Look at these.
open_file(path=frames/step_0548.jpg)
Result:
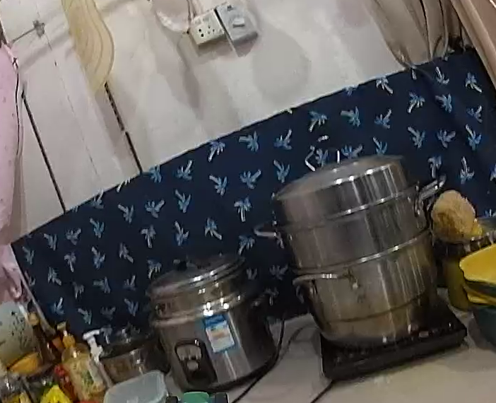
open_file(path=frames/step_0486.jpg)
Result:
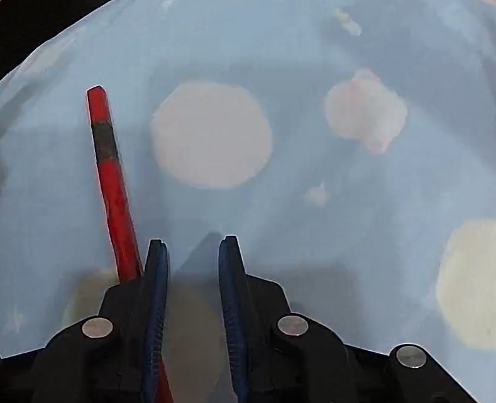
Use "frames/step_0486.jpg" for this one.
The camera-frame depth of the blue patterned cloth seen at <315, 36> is 17.0 centimetres.
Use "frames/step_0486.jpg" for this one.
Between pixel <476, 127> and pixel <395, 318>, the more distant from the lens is pixel <476, 127>.
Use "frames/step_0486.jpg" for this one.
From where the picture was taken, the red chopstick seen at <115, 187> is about 13.1 centimetres away.
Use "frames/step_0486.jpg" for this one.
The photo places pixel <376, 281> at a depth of 12.1 centimetres.
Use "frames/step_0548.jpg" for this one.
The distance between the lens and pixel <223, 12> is 116.9 centimetres.
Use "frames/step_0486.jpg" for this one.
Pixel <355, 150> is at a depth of 14.2 centimetres.
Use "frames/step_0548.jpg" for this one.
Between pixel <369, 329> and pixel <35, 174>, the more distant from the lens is pixel <35, 174>.
